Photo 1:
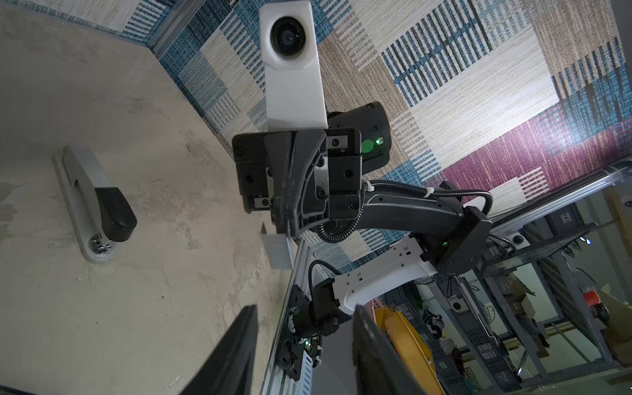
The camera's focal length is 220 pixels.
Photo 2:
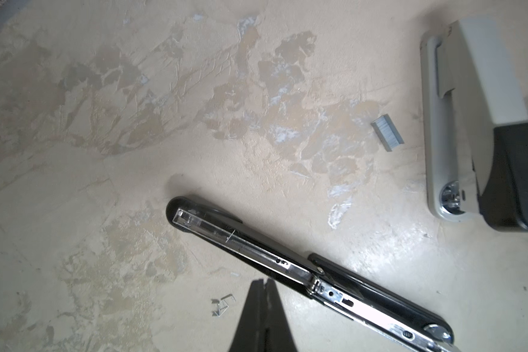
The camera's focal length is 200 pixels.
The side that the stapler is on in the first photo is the left.
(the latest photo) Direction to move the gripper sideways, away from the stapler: left.
